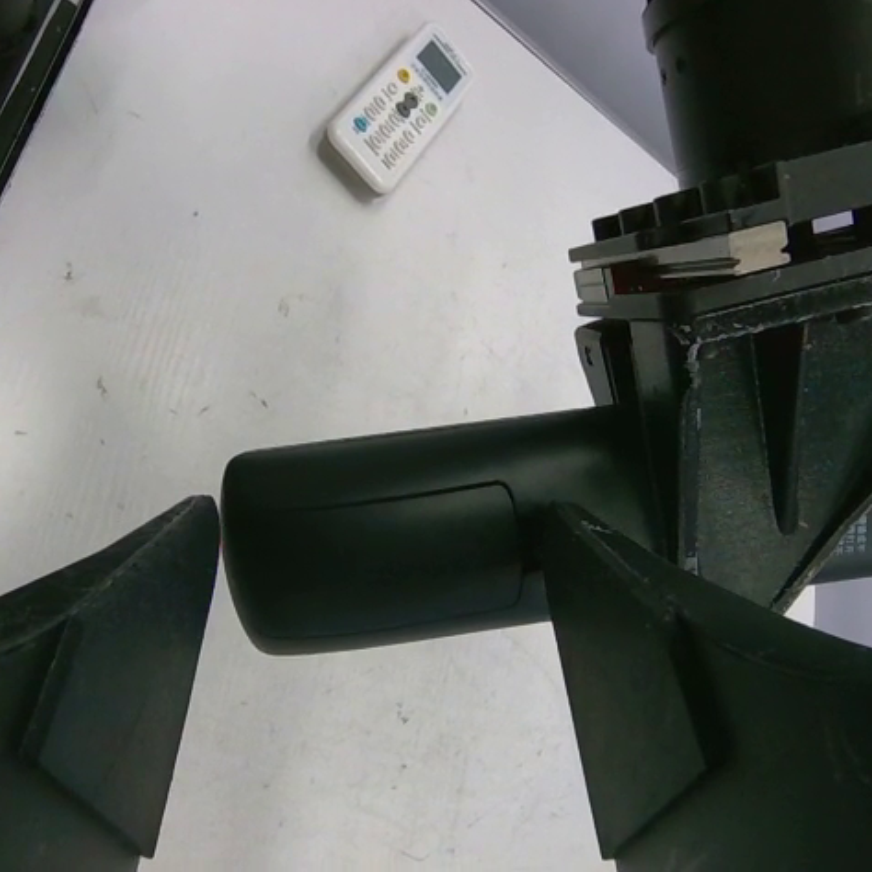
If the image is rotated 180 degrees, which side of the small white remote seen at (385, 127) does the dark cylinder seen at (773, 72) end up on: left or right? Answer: left
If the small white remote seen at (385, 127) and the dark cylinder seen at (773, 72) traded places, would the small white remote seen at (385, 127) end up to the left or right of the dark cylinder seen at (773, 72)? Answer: right
